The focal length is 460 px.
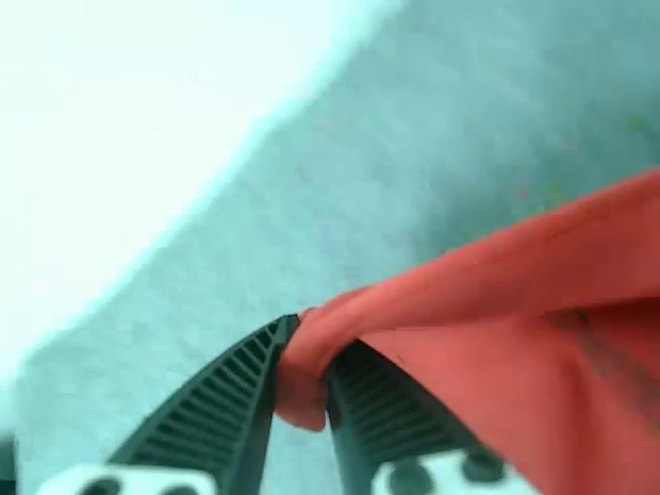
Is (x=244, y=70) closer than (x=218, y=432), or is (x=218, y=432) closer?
(x=218, y=432)

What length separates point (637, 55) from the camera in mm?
210

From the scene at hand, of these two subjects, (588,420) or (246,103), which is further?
(246,103)

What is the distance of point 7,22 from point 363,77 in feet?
1.046

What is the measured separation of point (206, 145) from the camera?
357mm

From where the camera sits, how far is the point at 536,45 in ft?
0.778

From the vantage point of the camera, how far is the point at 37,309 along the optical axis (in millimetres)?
444

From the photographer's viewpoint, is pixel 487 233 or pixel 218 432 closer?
pixel 218 432

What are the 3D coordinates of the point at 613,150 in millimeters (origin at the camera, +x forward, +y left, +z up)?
(208, -127, 44)

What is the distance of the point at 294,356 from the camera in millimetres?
119

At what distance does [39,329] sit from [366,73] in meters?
0.390

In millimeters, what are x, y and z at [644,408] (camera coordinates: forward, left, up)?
(168, -114, -58)

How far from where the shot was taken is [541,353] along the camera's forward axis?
189mm

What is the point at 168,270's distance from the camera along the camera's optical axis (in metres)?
0.372

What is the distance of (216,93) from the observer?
0.351 m

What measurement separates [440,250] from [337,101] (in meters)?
0.127

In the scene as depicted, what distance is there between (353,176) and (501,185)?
90 millimetres
